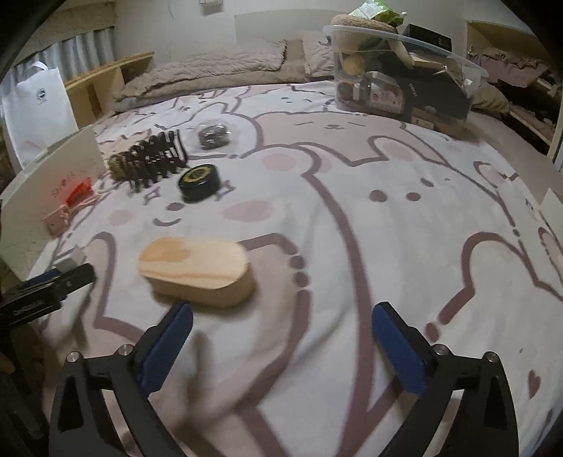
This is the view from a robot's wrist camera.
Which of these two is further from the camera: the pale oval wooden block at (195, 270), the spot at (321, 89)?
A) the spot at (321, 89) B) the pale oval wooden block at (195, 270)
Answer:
A) the spot at (321, 89)
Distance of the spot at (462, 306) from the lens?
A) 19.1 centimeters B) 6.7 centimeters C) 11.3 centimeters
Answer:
C) 11.3 centimeters
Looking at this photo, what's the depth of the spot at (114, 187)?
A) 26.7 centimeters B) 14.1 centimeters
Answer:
A) 26.7 centimeters
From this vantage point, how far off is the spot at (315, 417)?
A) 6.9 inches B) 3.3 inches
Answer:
B) 3.3 inches
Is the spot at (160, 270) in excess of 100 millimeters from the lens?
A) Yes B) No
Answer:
A) Yes
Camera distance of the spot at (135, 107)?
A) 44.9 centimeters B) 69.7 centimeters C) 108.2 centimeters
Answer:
B) 69.7 centimeters
